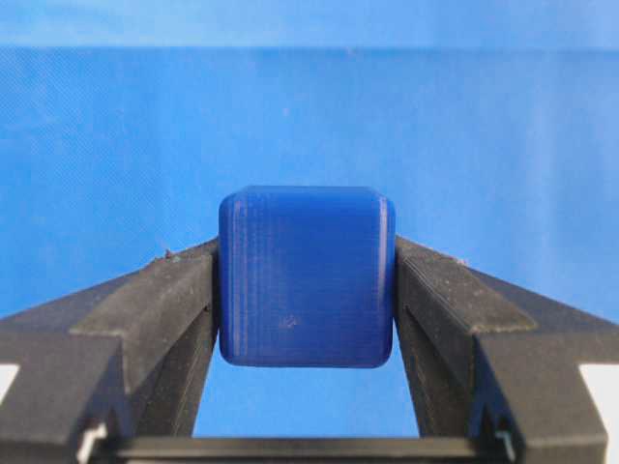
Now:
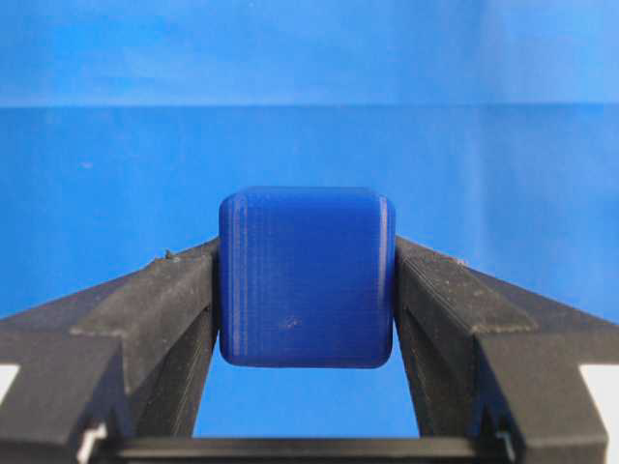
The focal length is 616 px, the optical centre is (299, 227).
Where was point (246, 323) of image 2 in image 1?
moved
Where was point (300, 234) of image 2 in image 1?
moved
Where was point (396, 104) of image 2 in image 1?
[431, 51]
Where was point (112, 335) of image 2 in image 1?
on the gripper
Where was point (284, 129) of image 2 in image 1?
[272, 84]
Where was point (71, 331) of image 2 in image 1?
on the gripper
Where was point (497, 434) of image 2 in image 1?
on the gripper
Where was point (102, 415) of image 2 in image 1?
on the gripper
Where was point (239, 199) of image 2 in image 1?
moved
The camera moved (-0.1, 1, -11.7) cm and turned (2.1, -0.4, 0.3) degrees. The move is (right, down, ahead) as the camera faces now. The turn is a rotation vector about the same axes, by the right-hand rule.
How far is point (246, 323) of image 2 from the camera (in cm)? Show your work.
In image 1: it moved, so can't triangulate
Depth ≈ 13.6 cm
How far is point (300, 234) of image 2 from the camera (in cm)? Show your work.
In image 1: it moved, so can't triangulate
Depth ≈ 13.5 cm
